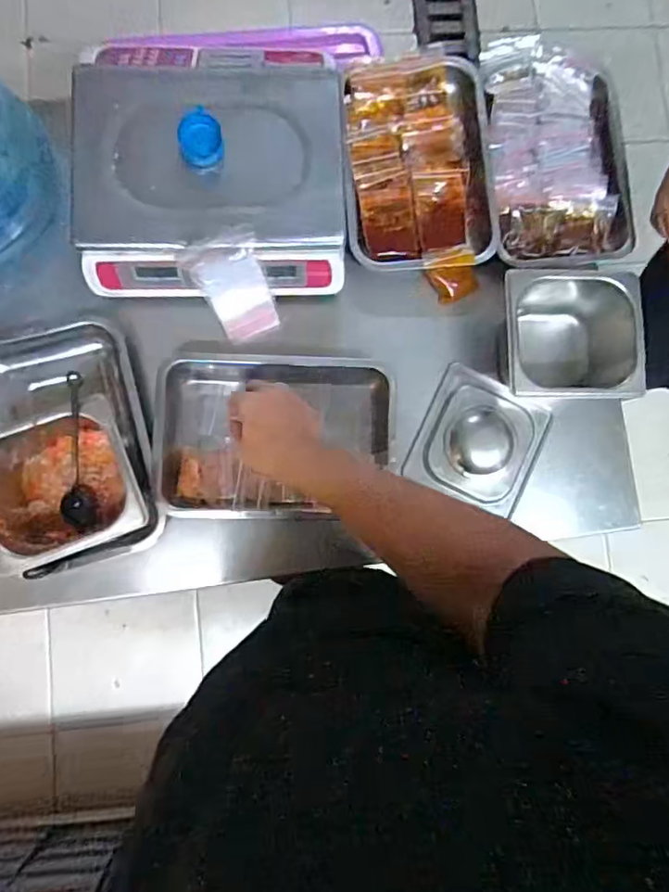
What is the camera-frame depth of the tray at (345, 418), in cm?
72.0
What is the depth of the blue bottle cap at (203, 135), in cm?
66.3
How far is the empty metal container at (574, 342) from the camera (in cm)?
73.2
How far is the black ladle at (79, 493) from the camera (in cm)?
67.1
